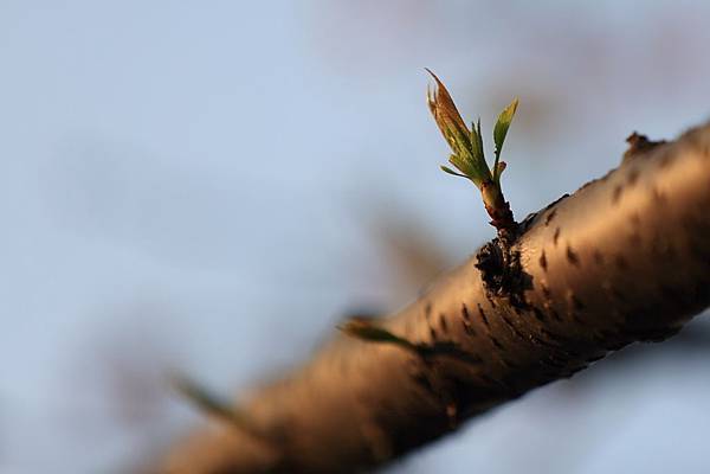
Operator: Work out whether the surface at column 578, row 242 or the surface at column 386, row 402 is the more distant one.
Robot: The surface at column 386, row 402
Operator: need distance the unfurling leaf @ column 502, row 133 to the green sprout @ column 475, row 152
(in m)
Robot: 0.008 m
Operator: Depth of the unfurling leaf @ column 502, row 133 from the viewer? (in m)
Robot: 0.275 m
Operator: Say how far the surface at column 593, row 268 is from the surface at column 578, row 242. (in m)
Robot: 0.005 m
Operator: From this vantage point, how far off is the green sprout @ column 475, row 152? (in m)
Robot: 0.271 m
